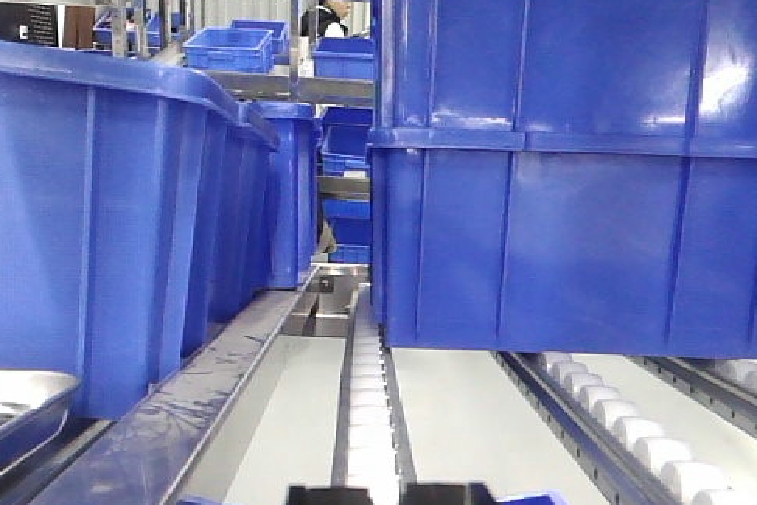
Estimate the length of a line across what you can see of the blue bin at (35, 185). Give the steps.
Physical size ≈ 14.9 cm
Endpoints: (5, 368), (58, 50)
Size in the image = sqrt((58 - 5)^2 + (368 - 50)^2) = 322 px
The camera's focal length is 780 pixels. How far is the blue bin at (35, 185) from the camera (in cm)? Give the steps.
Depth = focal length * physical size / size in the image = 780 * 14.9 / 322 = 36.1 cm
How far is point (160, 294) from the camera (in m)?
0.39
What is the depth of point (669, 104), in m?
0.58
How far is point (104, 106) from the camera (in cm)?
34.9
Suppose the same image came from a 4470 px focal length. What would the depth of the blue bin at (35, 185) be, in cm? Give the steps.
Depth = focal length * physical size / size in the image = 4470 * 14.9 / 322 = 206.8 cm
